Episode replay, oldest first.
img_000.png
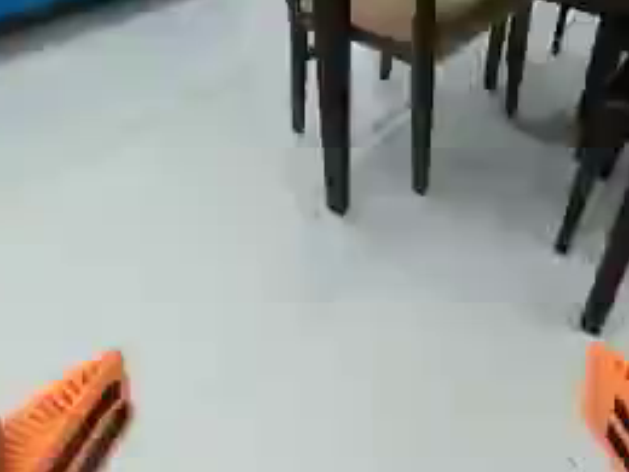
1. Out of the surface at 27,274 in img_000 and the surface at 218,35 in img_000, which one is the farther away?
The surface at 218,35 in img_000 sits farther back.
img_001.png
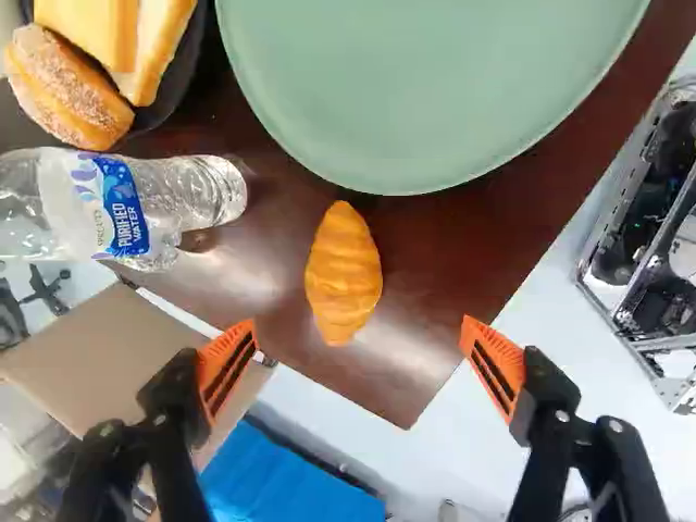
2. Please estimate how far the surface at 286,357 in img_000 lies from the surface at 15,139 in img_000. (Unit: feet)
Around 4.1 ft, point to point.
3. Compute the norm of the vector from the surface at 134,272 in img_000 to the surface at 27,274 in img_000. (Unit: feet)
Roughly 0.8 ft.
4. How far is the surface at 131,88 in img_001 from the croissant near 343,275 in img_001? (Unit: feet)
Around 0.8 ft.
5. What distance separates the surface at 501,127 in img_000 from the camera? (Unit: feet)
5.9 ft or so.
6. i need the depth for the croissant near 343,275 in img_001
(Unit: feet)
0.7 ft from the camera.
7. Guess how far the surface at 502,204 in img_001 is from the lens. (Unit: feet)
The depth is 0.6 ft.
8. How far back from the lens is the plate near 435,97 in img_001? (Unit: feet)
The camera is 0.5 ft from the plate near 435,97 in img_001.
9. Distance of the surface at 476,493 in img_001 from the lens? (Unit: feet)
Close to 4.6 ft.
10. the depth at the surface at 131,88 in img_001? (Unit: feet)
Approximately 0.7 ft.
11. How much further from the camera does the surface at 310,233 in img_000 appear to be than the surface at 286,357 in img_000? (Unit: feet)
It's 0.9 ft deeper.
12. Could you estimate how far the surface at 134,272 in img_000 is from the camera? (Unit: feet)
4.6 ft.
